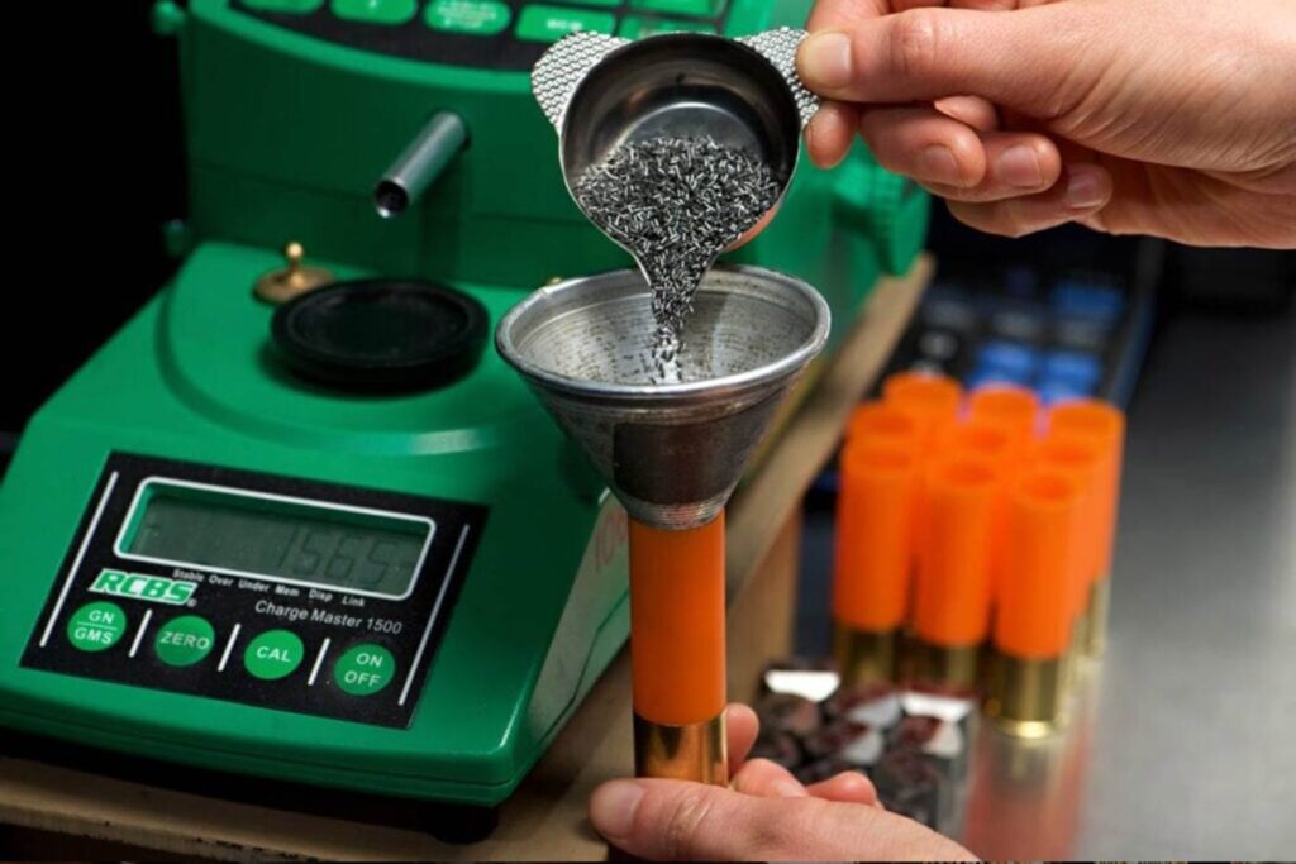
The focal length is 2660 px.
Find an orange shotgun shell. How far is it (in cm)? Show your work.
Pixel: (677, 623)
Edge pixels: (677, 531), (680, 722)
Size in pixels = sqrt((680 - 677)**2 + (722 - 531)**2) = 191 px
Real size ~ 4.6 cm
Depth = focal length * real size / size in pixels = 2660 * 4.6 / 191 = 64.1 cm
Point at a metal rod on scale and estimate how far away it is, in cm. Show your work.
Pixel: (420, 163)
Edge pixels: (379, 214), (460, 118)
Size in pixels = sqrt((460 - 379)**2 + (214 - 118)**2) = 126 px
Real size ~ 3.4 cm
Depth = focal length * real size / size in pixels = 2660 * 3.4 / 126 = 71.8 cm
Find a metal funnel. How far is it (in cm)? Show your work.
Pixel: (685, 415)
Edge pixels: (532, 386), (804, 368)
Size in pixels = sqrt((804 - 532)**2 + (386 - 368)**2) = 273 px
Real size ~ 6.3 cm
Depth = focal length * real size / size in pixels = 2660 * 6.3 / 273 = 61.4 cm
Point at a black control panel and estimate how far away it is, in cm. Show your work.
Pixel: (256, 590)
Edge pixels: (53, 582), (453, 597)
Size in pixels = sqrt((453 - 53)**2 + (597 - 582)**2) = 400 px
Real size ~ 10.1 cm
Depth = focal length * real size / size in pixels = 2660 * 10.1 / 400 = 67.2 cm
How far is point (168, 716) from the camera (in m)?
0.654
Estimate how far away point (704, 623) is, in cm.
63.4
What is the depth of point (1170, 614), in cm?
97.5
